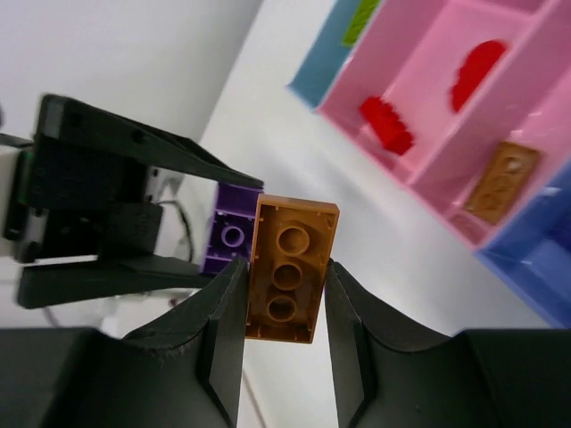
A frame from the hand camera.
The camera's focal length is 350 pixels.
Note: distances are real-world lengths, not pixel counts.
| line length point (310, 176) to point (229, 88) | 361 millimeters. |
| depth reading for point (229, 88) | 719 millimeters. |
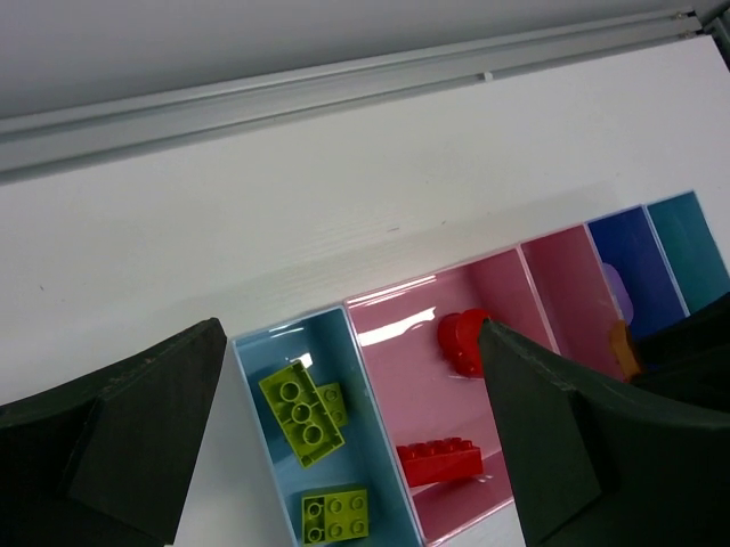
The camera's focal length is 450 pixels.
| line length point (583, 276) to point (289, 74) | 317 millimeters. |
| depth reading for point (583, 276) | 389 millimeters. |
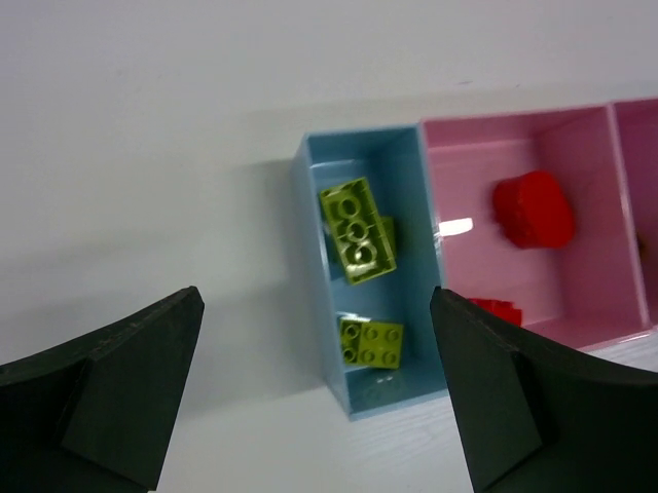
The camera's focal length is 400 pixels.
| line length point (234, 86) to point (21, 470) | 274 millimeters. |
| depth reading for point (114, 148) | 272 millimeters. |
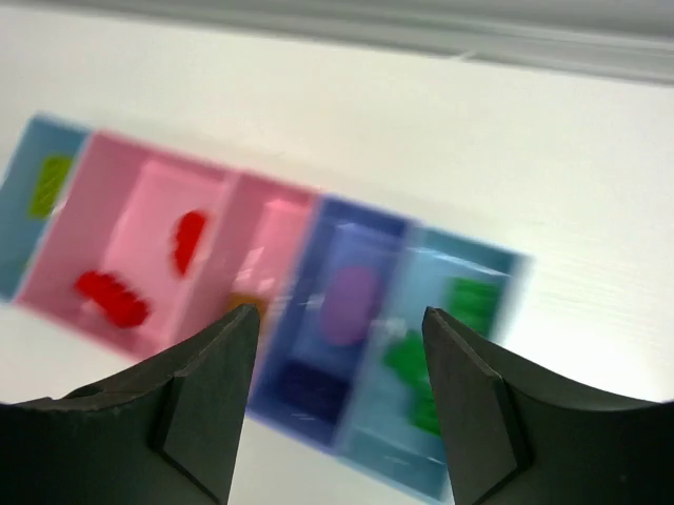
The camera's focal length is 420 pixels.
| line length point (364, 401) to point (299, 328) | 79 millimeters. |
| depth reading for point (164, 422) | 73 millimeters. |
